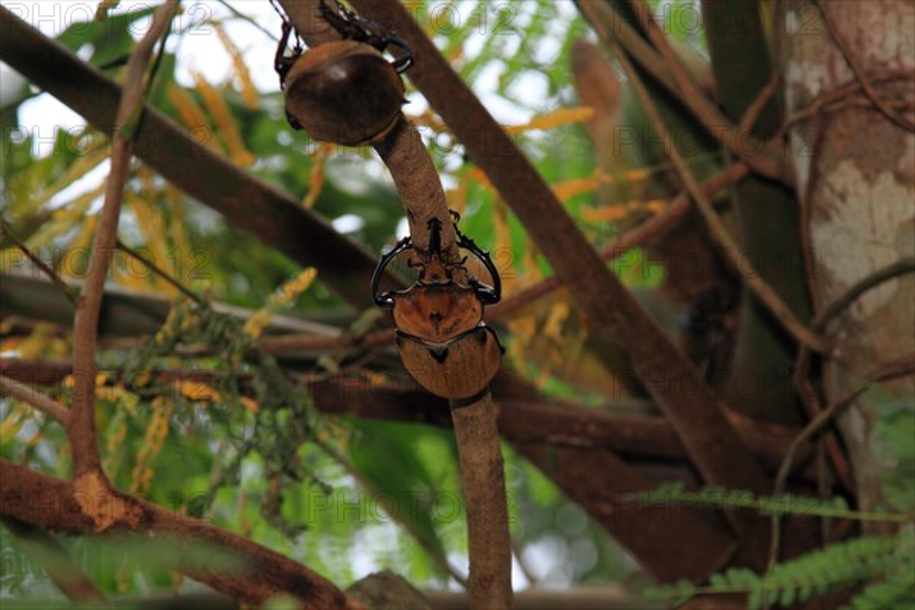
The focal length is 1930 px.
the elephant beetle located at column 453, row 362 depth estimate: 84cm
